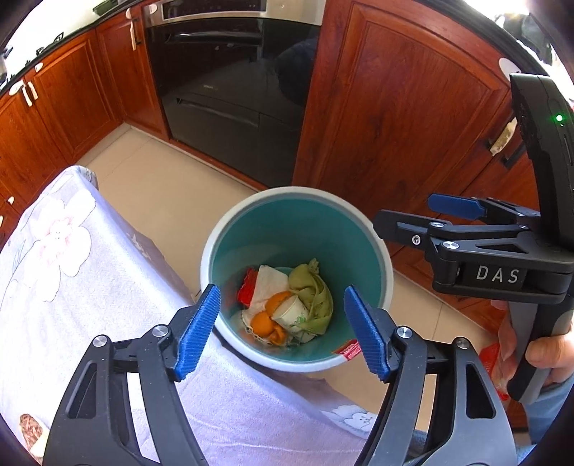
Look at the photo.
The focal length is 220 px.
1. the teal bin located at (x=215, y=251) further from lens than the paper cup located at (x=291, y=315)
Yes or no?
No.
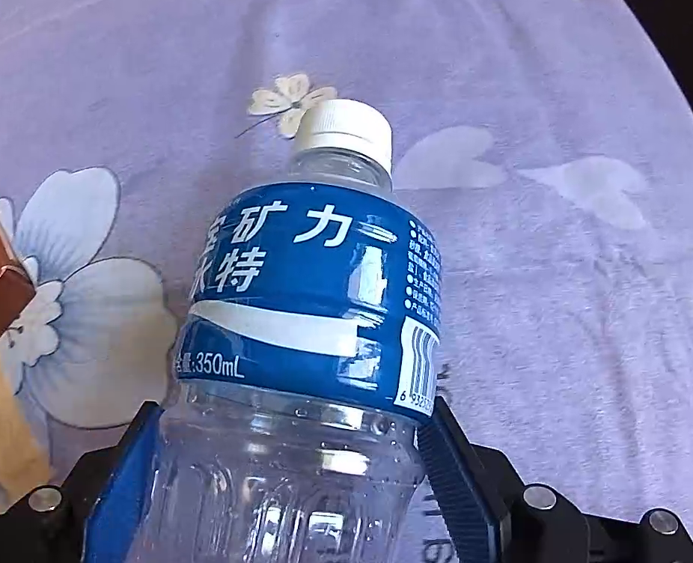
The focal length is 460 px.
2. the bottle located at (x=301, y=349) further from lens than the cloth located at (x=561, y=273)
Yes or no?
No.
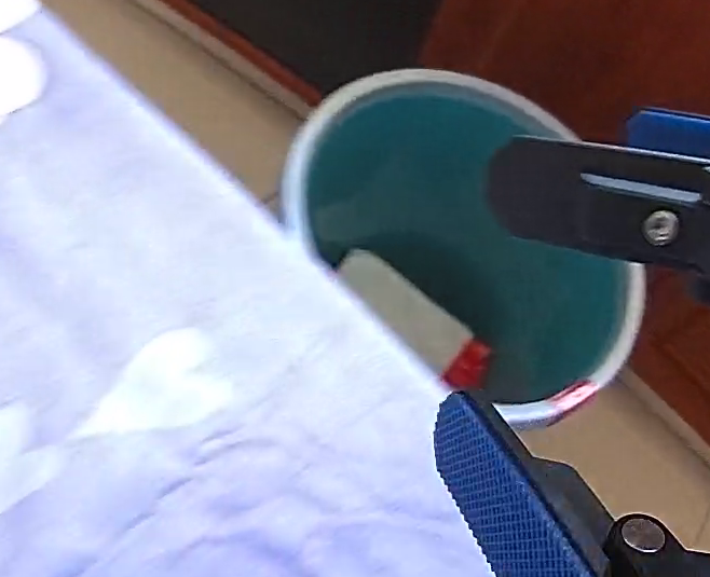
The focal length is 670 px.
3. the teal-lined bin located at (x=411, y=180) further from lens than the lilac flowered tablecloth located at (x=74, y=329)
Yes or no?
Yes.
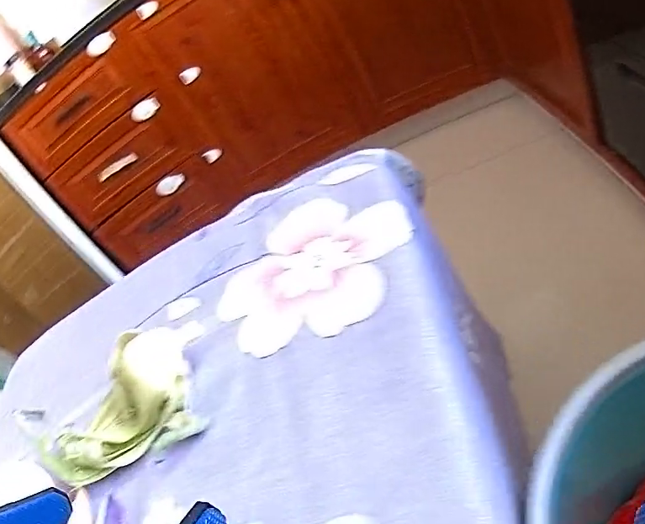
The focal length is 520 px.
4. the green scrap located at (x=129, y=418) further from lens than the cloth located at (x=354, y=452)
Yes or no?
Yes.
